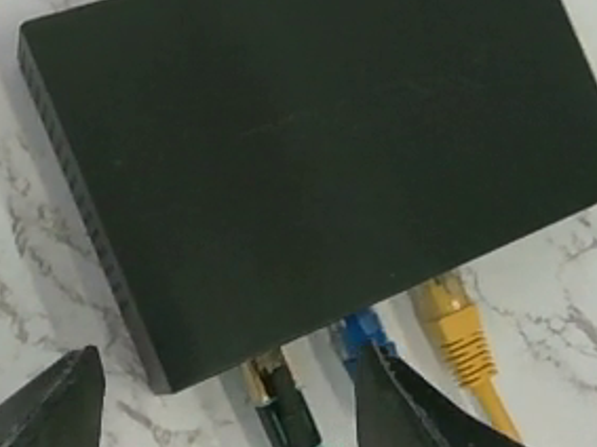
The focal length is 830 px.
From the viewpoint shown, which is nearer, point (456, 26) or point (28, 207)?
point (28, 207)

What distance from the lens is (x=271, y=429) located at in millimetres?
217

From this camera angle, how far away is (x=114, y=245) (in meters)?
0.199

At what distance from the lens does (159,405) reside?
220mm

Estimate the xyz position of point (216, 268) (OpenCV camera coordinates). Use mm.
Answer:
(-21, 11, 207)

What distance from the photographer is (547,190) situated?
0.248 metres

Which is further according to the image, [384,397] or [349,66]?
[349,66]

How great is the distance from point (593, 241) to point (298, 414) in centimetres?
12.6

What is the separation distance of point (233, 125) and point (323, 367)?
0.247 feet

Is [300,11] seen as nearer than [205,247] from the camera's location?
No

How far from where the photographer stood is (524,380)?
0.861 ft

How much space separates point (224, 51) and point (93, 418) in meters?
0.116

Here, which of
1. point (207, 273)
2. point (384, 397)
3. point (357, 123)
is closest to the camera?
point (384, 397)

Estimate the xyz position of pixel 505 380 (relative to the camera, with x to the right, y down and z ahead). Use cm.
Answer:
(6.4, 4.9, 26.0)

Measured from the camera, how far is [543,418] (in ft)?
0.860

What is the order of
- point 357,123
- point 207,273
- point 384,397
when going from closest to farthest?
point 384,397 < point 207,273 < point 357,123

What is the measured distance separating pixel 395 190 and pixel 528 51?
65mm

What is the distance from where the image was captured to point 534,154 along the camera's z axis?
0.249 m

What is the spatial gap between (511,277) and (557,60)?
0.068 meters

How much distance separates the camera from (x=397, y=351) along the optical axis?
0.229 metres

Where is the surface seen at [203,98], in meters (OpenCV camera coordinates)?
(-0.025, -0.032, 0.215)

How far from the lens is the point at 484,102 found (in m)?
0.246

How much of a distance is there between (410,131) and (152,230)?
79 mm
